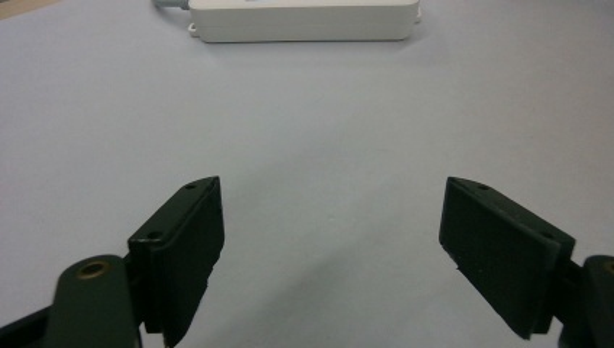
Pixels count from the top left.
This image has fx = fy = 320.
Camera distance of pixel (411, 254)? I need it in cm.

approximately 14.9 cm

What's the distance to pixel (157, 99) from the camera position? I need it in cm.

approximately 21.8 cm

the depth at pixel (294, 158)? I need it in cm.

approximately 18.4 cm

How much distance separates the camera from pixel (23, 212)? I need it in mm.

approximately 172 mm

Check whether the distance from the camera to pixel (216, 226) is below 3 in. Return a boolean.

false

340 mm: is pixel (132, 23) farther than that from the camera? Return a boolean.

false

